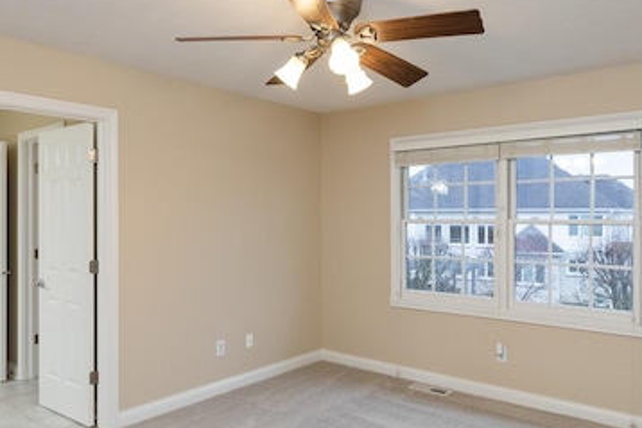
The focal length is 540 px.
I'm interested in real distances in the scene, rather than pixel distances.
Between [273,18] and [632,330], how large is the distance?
2.97 m

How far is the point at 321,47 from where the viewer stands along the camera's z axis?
7.97ft

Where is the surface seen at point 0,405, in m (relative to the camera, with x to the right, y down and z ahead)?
(-2.38, 1.43, 4.05)

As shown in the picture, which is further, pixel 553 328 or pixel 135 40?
pixel 553 328

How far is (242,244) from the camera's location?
450cm

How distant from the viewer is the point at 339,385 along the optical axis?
443cm

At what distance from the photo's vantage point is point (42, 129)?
13.5 feet

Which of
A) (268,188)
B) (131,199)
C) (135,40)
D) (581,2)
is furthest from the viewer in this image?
(268,188)

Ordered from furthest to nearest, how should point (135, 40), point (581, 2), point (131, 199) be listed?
point (131, 199) → point (135, 40) → point (581, 2)

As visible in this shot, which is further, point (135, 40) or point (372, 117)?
point (372, 117)

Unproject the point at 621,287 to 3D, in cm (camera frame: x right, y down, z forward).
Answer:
(205, 50, 367)

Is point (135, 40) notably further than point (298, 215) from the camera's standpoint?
No

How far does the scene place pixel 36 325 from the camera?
4.71 m

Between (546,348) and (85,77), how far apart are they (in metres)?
3.62

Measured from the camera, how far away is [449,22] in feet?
6.80

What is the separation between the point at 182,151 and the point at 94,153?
615 millimetres

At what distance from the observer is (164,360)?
12.7 ft

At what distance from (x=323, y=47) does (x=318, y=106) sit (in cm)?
245

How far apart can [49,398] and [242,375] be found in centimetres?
142

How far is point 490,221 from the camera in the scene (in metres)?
4.26

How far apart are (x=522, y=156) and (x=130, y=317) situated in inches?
119

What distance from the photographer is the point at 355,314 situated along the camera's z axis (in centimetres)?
501

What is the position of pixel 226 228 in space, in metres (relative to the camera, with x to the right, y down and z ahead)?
(-0.75, 0.12, 4.35)
